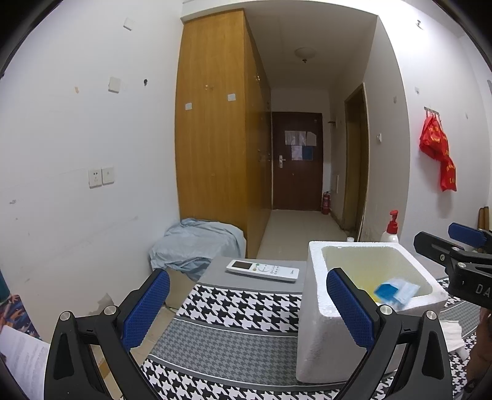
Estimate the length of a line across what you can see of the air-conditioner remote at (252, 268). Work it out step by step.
True span: about 19.0 cm
Opposite edges: (227, 265), (298, 275)
Span in pixels = sqrt((298 - 227)^2 + (275 - 265)^2) = 72 px
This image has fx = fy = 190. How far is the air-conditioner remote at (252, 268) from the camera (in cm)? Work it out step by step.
Depth = focal length * true span / span in pixels = 190 * 19.0 / 72 = 50.1 cm
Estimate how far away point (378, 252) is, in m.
0.261
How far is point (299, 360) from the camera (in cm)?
19.3
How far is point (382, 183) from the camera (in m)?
1.454
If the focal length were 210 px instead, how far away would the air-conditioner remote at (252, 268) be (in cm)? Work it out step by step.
Depth = focal length * true span / span in pixels = 210 * 19.0 / 72 = 55.4 cm
